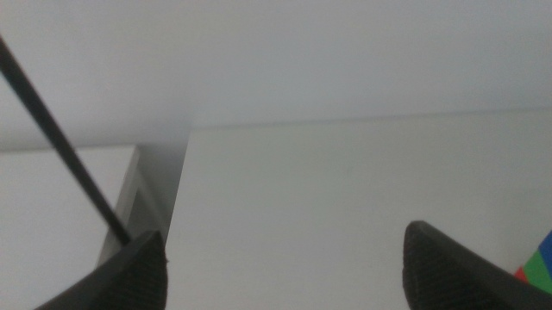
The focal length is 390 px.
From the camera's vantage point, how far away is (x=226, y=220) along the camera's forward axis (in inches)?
23.68

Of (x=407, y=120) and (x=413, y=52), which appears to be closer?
(x=413, y=52)

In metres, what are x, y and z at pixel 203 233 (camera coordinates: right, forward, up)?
(-0.108, 0.590, -0.119)

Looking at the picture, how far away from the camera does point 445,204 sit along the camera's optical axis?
1.906ft

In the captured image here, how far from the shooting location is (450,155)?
63.9cm

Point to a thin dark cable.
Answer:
[60,147]

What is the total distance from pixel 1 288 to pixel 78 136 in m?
0.303

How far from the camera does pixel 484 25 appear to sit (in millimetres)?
564

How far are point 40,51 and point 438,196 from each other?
0.654m

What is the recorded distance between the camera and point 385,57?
60.8 cm

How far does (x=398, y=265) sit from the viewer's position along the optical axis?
52.8 centimetres

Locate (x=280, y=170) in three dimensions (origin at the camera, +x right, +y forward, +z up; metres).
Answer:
(0.009, 0.653, -0.026)

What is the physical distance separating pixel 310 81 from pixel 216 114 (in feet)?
0.601

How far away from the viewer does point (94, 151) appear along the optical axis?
72.5cm

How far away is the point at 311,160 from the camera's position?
66.2cm

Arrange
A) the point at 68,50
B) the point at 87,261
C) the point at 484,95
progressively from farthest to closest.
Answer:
the point at 484,95 → the point at 68,50 → the point at 87,261

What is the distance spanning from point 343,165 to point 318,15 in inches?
9.49

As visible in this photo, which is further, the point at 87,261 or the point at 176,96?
the point at 176,96
